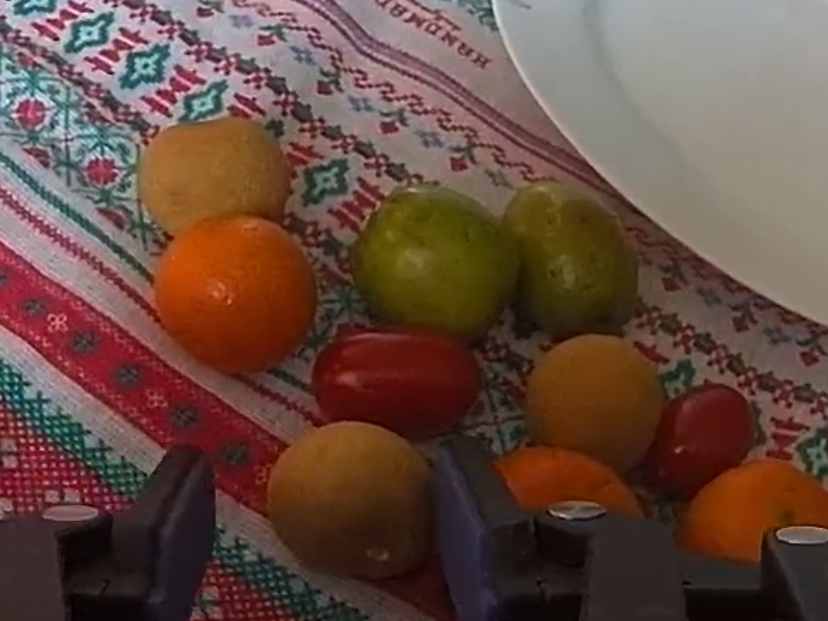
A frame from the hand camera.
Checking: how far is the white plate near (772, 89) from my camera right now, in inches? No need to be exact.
roughly 11 in
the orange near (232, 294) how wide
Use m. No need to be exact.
roughly 0.03 m
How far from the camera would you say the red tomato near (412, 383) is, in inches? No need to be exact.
roughly 7 in
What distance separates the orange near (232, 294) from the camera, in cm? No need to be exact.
roughly 18 cm
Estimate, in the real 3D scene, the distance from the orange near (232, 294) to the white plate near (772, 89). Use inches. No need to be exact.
roughly 7 in
